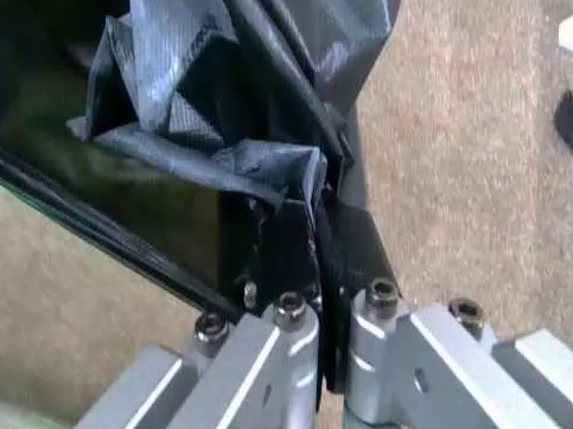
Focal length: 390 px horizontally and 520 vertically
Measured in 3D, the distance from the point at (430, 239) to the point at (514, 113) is 17.4 centimeters.
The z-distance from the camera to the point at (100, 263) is 35.4 centimeters.
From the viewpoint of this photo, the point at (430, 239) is 44.0 centimeters away.
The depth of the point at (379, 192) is 43.6 centimeters.
